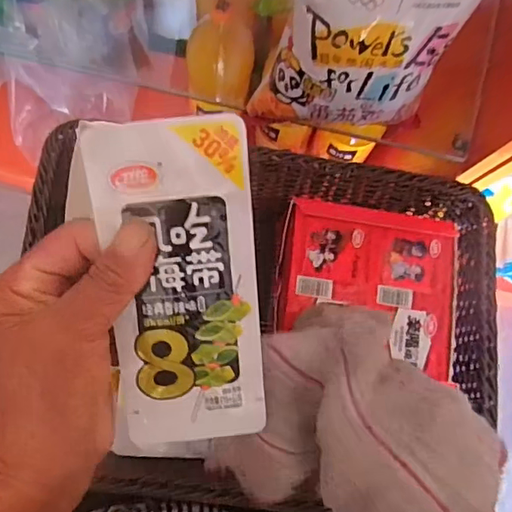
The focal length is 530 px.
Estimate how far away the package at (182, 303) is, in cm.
24.3
